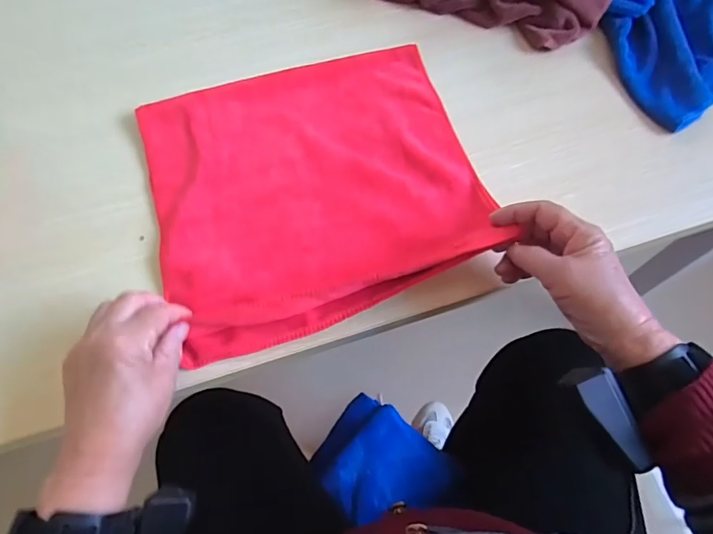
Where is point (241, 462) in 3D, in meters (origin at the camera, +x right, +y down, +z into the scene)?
(-0.130, 0.223, 0.529)

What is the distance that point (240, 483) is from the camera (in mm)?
517

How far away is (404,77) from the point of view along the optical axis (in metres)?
0.53

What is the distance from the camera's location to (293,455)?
0.56 meters

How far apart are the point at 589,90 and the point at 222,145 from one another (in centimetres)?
42.0

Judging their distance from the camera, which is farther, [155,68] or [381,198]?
[155,68]

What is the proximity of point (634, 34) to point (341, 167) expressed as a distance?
0.39m

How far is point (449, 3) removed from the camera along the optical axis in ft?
1.92

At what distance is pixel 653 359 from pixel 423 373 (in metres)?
0.89

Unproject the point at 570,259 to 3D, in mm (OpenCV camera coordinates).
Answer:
(152, -5, 330)

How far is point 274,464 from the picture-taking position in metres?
0.54

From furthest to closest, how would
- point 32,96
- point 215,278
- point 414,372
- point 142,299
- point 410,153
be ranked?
point 414,372
point 32,96
point 410,153
point 215,278
point 142,299

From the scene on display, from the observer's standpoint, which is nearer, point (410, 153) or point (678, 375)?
point (678, 375)

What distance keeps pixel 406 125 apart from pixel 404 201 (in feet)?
0.32

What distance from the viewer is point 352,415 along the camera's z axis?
59.4 cm

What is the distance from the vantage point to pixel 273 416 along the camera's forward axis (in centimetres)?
57.5

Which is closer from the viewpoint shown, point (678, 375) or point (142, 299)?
point (678, 375)

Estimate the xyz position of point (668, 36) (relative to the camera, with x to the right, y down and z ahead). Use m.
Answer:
(0.358, -0.265, 0.535)

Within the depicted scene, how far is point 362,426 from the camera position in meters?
0.57

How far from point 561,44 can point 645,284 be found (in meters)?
0.64

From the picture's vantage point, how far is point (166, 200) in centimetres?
45.6

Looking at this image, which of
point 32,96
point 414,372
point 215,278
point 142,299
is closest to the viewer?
point 142,299

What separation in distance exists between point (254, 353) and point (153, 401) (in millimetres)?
93
